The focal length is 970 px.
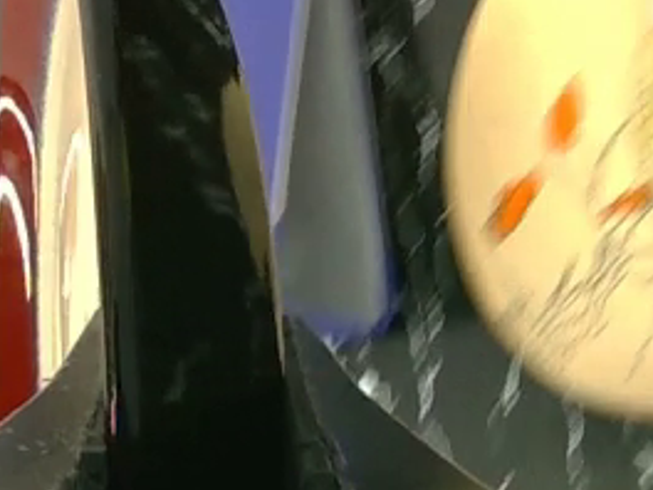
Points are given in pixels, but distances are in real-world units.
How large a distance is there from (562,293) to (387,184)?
0.135m

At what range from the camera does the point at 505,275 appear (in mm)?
388

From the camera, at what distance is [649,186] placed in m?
0.355

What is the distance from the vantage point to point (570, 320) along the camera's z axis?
369 millimetres

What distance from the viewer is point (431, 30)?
1.533ft

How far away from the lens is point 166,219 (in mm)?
104

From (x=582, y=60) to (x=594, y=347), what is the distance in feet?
0.354

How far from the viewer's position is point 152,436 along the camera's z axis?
0.328 ft

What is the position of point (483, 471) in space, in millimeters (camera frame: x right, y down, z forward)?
(66, 97, 431)

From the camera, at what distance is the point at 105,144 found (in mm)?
102

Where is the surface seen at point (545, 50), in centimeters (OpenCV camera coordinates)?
(8.5, -7.6, 38.6)

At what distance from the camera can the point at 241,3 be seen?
53.1 centimetres

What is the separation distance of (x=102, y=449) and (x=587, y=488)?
1.083 feet

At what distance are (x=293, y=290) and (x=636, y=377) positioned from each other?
0.154 meters

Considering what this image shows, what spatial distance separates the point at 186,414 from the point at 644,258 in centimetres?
28.0

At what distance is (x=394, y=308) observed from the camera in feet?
1.560

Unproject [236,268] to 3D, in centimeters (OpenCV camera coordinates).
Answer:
(-1.0, 0.3, 10.9)

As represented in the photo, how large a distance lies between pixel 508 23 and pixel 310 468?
12.91 inches
